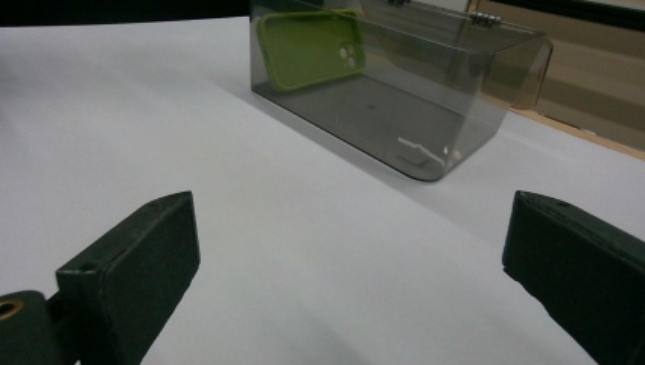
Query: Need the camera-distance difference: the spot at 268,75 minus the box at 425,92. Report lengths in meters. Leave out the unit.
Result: 0.107
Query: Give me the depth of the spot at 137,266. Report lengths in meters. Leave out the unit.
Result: 0.065
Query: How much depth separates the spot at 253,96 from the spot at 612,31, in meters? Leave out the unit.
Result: 0.697
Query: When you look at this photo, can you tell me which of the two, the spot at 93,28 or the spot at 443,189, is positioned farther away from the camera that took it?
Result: spot at 93,28
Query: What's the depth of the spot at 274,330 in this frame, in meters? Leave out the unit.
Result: 0.148
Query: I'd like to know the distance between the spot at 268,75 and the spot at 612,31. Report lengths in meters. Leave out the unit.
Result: 1.262
